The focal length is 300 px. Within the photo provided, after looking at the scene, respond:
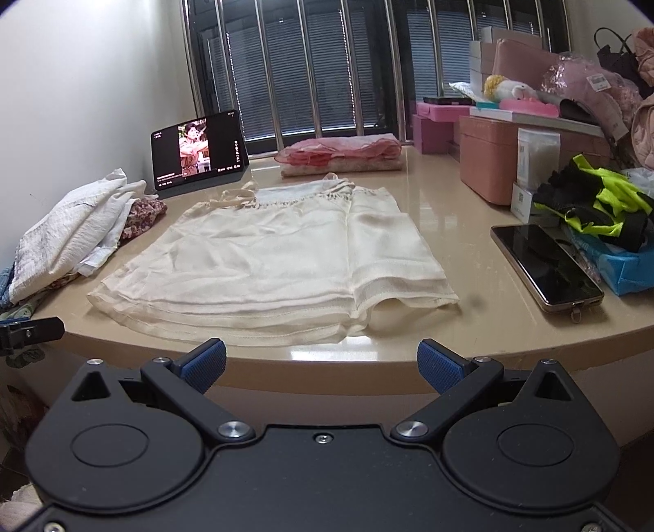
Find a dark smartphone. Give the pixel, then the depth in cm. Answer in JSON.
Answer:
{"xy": [546, 264], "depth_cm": 25.2}

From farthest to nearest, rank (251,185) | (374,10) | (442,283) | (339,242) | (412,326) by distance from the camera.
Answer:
(374,10)
(251,185)
(339,242)
(442,283)
(412,326)

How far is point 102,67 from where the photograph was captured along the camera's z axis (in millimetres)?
549

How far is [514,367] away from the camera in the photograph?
0.192 m

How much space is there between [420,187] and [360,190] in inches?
4.53

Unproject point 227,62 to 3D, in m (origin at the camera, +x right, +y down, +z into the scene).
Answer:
(-0.306, -0.656, 0.790)

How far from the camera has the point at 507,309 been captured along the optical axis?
230mm

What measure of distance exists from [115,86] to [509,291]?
1030mm

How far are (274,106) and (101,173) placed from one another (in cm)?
56.5

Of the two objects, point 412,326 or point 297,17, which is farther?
point 297,17

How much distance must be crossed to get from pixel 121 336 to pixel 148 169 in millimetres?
769

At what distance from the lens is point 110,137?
64.9 centimetres

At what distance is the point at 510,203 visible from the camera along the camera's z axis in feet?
1.284

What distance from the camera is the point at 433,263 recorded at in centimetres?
28.9

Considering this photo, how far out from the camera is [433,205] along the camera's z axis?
1.453ft

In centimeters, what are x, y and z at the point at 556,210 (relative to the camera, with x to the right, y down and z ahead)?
(27.4, -6.5, 27.4)

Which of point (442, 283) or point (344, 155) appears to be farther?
point (344, 155)

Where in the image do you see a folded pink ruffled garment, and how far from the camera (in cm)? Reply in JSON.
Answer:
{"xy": [339, 153], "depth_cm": 63.4}

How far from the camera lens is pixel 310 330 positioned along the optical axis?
24.8cm
